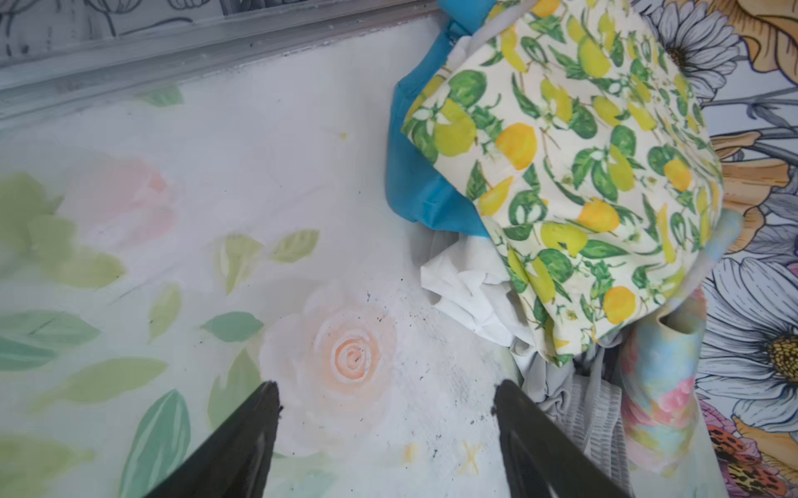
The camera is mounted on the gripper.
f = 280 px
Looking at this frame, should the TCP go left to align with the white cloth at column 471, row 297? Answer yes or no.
no
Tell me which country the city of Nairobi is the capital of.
Nairobi is the capital of Kenya.
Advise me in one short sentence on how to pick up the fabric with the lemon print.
Pinch a loose edge or fold of it and lift slowly so the other fabrics don't come along.
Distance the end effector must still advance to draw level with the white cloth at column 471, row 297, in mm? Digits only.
95
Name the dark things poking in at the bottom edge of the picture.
The gripper's two fingers
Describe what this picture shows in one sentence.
A gripper's two dark fingers reach over a pale surface printed with flowers and leaves, with a heap of assorted fabrics, one of them lemon-patterned, to the right.
